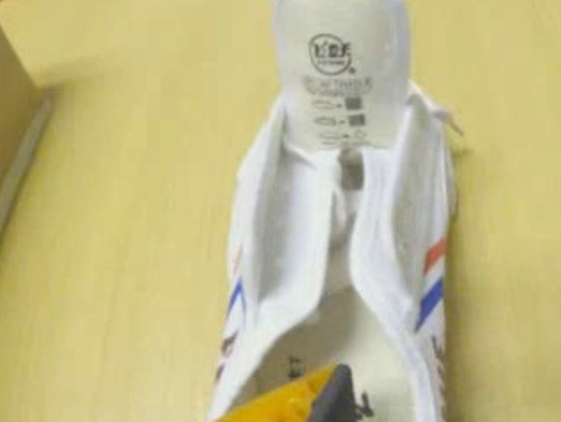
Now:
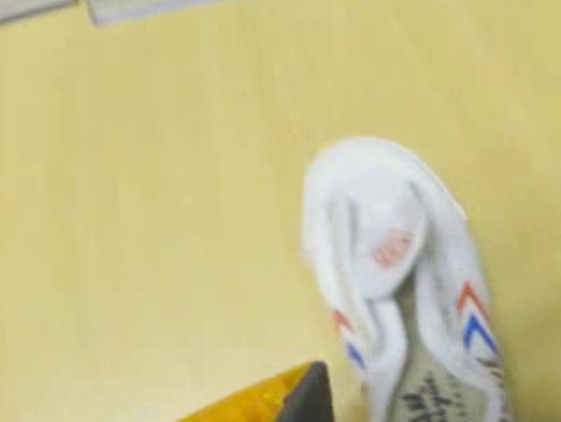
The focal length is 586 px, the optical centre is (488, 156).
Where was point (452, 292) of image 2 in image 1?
out of view
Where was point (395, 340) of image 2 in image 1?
out of view
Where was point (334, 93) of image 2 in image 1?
out of view
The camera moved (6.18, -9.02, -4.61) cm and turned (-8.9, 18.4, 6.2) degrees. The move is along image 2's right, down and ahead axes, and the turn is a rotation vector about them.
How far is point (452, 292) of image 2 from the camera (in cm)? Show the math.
In image 1: out of view, so can't triangulate
Depth by eye: about 26.3 cm
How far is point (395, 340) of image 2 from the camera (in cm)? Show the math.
In image 1: out of view, so can't triangulate
Depth by eye: about 23.4 cm
